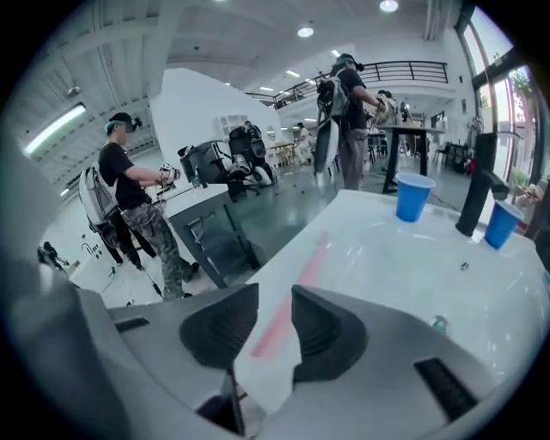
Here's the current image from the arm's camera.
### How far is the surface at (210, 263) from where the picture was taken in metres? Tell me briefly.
Looks like 0.834 m.

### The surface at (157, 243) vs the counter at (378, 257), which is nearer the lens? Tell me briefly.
The nearer one is the counter at (378, 257).

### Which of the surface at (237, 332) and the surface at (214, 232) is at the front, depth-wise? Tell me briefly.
It looks like the surface at (237, 332) is nearer.

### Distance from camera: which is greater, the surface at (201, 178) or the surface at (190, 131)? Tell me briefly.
The surface at (190, 131) is the more distant one.

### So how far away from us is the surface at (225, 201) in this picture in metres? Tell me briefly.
The camera is 0.814 m from the surface at (225, 201).

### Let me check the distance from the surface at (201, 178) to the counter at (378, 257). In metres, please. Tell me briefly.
Best guess: 1.202 m.

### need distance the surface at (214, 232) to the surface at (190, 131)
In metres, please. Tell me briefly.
Estimated: 2.669 m.

